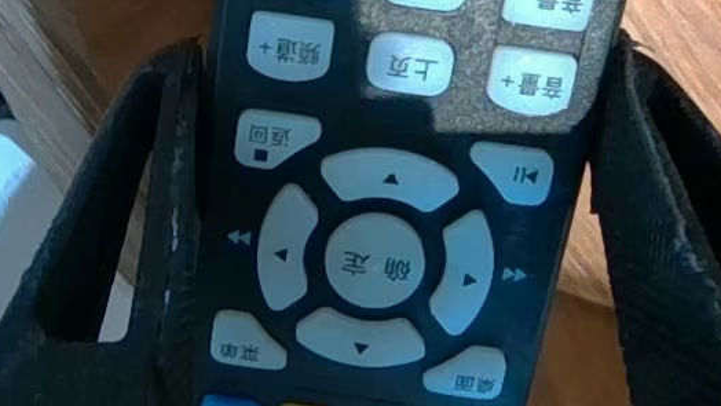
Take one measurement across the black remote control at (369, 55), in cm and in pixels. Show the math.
Real size ≈ 4.5 cm
Opposite edges: (213, 37), (598, 83)
Apparent size = √((598 − 213)² + (83 − 37)²) = 388 px
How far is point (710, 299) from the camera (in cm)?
7.7
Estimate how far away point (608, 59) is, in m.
0.104
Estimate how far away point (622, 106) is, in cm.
10.0
